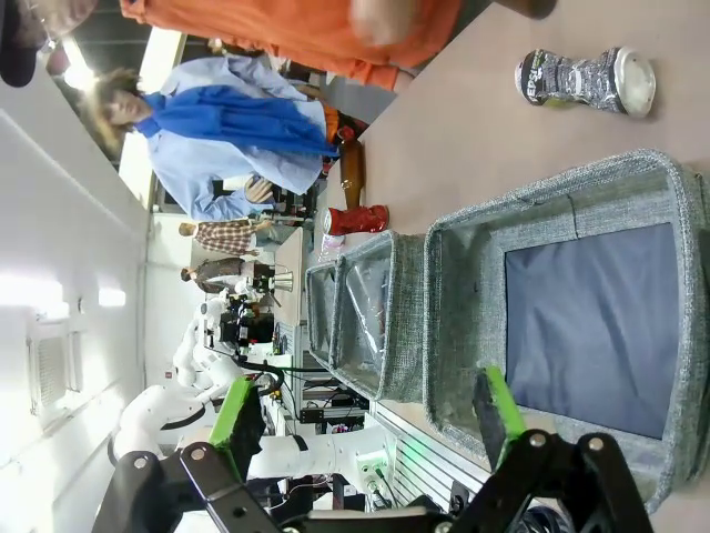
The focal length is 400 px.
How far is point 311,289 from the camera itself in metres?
1.034

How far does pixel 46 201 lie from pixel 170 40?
12.720 ft

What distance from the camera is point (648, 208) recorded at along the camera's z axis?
24.1 centimetres

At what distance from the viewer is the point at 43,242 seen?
7.511 feet

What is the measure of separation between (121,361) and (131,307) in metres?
0.815

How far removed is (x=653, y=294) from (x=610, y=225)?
0.068m

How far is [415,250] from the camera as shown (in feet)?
1.609

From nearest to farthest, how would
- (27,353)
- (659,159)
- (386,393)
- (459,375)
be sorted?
(659,159), (459,375), (386,393), (27,353)

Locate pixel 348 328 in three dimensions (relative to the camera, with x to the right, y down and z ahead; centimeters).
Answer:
(-1.2, 10.2, 75.0)

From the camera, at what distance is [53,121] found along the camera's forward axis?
2.215 metres

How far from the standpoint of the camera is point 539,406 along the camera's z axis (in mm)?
346

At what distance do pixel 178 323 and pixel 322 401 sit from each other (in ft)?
11.624

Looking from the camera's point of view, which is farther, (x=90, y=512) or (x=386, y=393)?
(x=90, y=512)

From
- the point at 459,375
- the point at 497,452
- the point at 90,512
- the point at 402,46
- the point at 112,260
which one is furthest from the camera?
the point at 112,260

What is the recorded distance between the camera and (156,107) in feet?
3.811

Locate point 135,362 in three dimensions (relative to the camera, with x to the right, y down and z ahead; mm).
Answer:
(-2849, 1152, 4602)

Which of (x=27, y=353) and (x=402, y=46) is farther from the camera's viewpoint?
(x=27, y=353)

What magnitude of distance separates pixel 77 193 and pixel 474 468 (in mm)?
3575

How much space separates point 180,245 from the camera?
17.366ft

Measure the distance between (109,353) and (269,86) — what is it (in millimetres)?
3673

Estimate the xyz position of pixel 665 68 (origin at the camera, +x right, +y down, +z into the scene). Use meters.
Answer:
(0.245, -0.162, 0.218)

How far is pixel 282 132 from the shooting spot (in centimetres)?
117.8

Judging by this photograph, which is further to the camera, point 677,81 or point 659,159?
point 677,81
